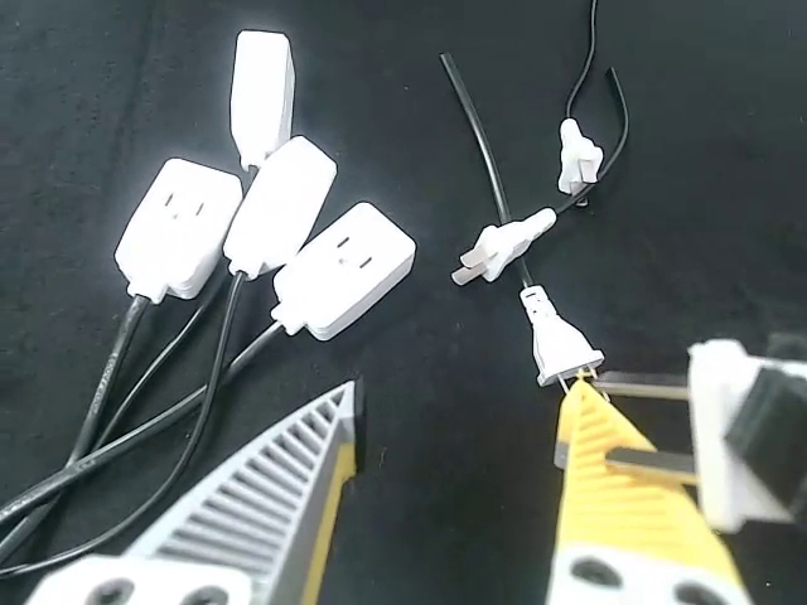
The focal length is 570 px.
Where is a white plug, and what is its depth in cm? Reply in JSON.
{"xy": [169, 248], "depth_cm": 20.3}
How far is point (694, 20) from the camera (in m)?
0.350
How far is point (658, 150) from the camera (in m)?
0.291
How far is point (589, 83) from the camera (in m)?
0.307
